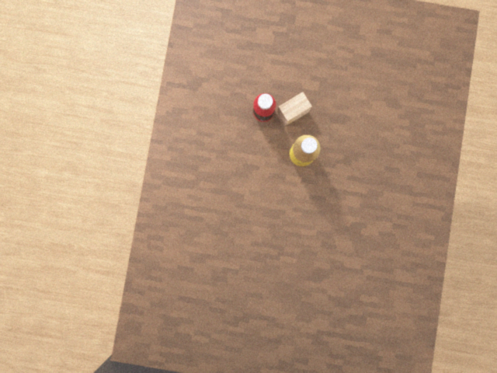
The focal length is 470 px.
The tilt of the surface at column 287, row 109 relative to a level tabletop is 1°.
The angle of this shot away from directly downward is 4°.
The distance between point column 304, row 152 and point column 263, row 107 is 13 cm.
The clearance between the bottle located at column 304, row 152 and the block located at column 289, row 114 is 5 cm.
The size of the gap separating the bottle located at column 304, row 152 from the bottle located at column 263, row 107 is 8 cm.
